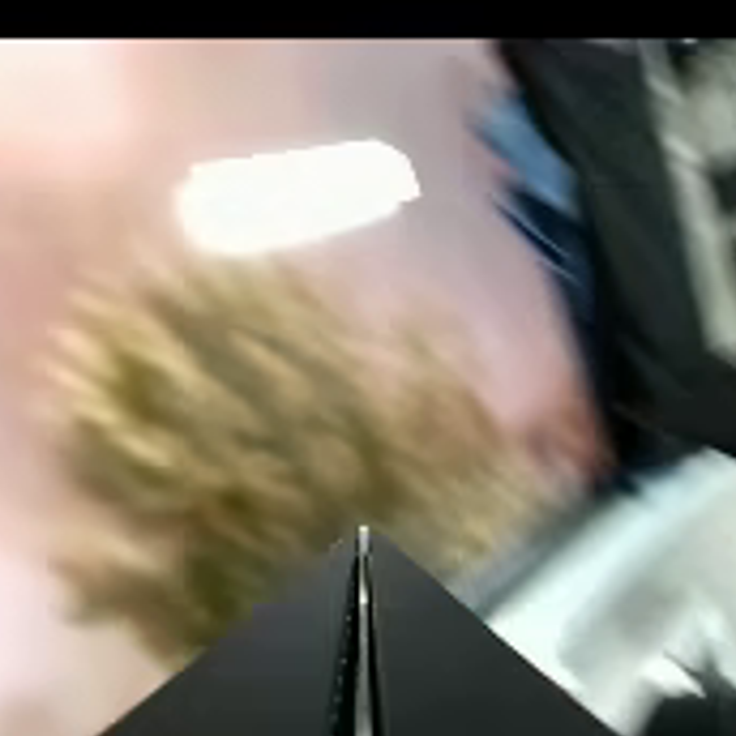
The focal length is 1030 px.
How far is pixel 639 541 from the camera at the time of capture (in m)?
0.81

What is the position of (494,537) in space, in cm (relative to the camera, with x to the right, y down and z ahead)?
(8.1, 10.9, 65.7)

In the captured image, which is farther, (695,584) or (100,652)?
(695,584)

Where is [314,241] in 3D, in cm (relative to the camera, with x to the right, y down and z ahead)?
(-3.0, -7.0, 57.5)

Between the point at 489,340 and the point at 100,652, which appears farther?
the point at 489,340

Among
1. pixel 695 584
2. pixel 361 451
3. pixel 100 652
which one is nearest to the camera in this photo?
pixel 100 652

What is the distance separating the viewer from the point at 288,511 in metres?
0.52

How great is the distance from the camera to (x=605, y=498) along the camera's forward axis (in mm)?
784

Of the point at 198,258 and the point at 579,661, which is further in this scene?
the point at 579,661

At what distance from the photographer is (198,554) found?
465 millimetres

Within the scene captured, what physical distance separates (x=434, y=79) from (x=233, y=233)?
0.826 ft

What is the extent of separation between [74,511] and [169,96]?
0.21m

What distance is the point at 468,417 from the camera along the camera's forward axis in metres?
0.66

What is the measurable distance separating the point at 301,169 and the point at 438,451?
187 mm

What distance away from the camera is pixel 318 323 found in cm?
56.5

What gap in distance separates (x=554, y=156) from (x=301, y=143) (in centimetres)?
27.9

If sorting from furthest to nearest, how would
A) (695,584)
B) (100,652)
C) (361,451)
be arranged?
(695,584) → (361,451) → (100,652)

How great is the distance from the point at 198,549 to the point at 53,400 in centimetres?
9.8

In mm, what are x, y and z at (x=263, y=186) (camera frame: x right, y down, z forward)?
(-56, -96, 550)

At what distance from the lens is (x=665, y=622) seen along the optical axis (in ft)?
2.65

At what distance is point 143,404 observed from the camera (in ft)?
1.50

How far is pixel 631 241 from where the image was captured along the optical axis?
0.82 m

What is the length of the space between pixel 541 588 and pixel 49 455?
0.39 metres
